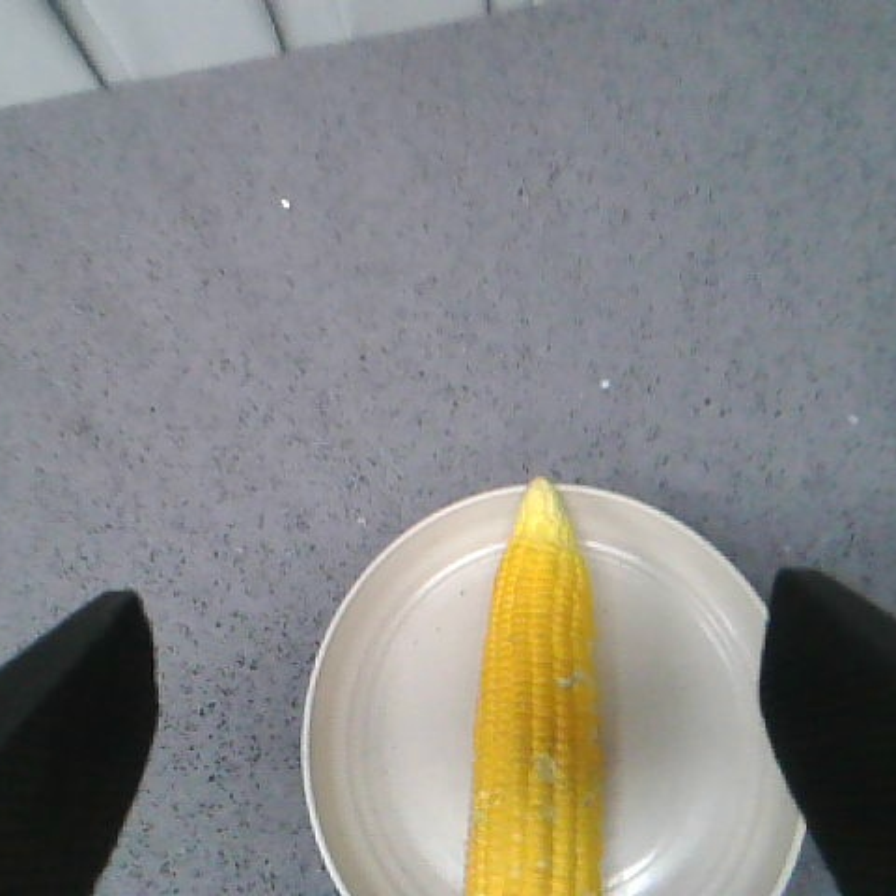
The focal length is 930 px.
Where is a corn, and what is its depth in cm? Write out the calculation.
Position in the image: (538, 756)
Opposite edges: (482, 686), (594, 686)
Span in the image = 594 − 482 = 112 px
True span ≈ 4.1 cm
Distance from the camera = focal length × true span / span in the image = 930 × 4.1 / 112 = 34.0 cm
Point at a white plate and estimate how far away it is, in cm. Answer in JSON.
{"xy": [704, 822], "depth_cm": 35.1}
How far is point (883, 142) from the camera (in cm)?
48.1
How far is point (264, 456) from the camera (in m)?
0.458
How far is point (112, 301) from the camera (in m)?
0.516
